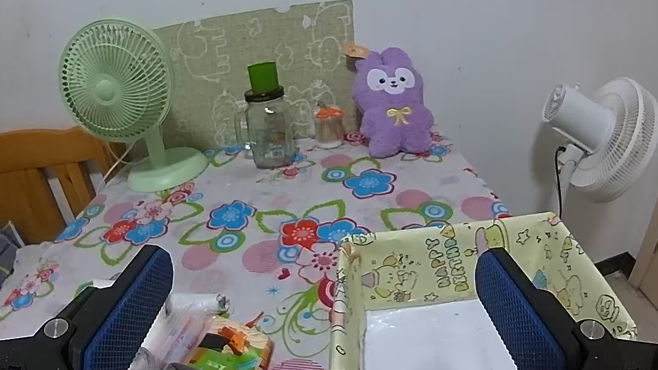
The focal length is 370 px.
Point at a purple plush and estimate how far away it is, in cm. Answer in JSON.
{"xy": [387, 85], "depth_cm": 66.6}
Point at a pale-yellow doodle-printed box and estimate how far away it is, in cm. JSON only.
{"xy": [384, 271], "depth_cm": 29.7}
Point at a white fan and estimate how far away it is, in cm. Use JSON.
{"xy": [612, 128], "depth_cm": 59.5}
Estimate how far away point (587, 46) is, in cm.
73.8
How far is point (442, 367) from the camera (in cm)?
25.1
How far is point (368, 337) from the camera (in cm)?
29.1
